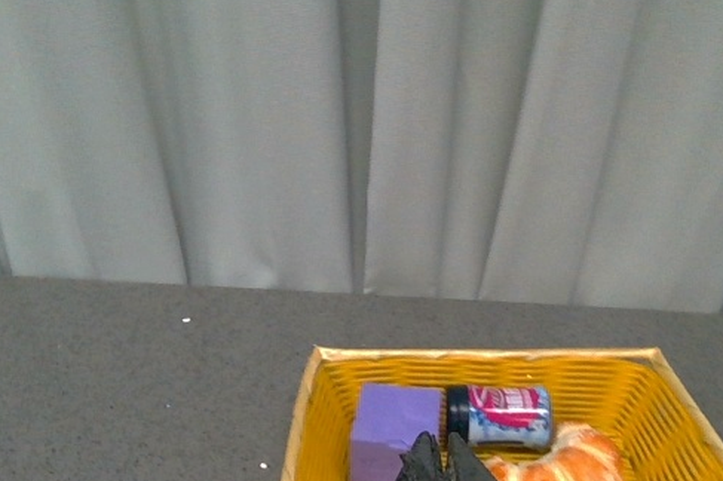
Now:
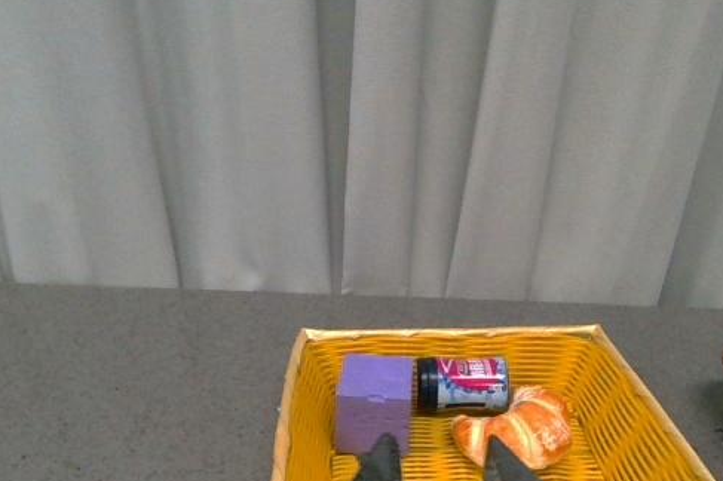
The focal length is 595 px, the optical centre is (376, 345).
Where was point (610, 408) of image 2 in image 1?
[671, 454]
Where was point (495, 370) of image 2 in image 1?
[535, 403]
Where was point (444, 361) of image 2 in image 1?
[477, 391]
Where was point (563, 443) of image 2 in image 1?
out of view
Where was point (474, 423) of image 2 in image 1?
[510, 472]
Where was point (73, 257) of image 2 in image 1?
[72, 250]
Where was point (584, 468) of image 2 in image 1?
out of view
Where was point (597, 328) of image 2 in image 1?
[656, 353]
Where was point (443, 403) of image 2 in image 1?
[474, 440]
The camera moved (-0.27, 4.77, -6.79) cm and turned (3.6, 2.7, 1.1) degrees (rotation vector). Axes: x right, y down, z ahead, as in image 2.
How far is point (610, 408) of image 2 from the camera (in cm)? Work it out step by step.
Same point in image 1: (671, 454)
Lens distortion: small
Corrected for the turn = (671, 454) rotated by (-3.6, -2.7, -1.1) degrees = (643, 485)
Parallax in y = 485 − 408 = 77 px
Pixels from centre = 485 − 345 = 140 px
Depth = (focal length × move down − pixels from centre × move ahead) / parallax = (595 × 4.77 − 140 × (-6.79)) / 77 = (2838.15 − (-950.6)) / 77 = 3788.75 / 77 = 49.2 cm
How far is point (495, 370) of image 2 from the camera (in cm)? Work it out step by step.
Same point in image 1: (535, 403)
Lens distortion: small
Corrected for the turn = (535, 403) rotated by (-3.6, -2.7, -1.1) degrees = (508, 437)
Parallax in y = 437 − 370 = 67 px
Pixels from centre = 437 − 345 = 92 px
Depth = (focal length × move down − pixels from centre × move ahead) / parallax = (595 × 4.77 − 92 × (-6.79)) / 67 = (2838.15 − (-624.68)) / 67 = 3462.83 / 67 = 51.7 cm
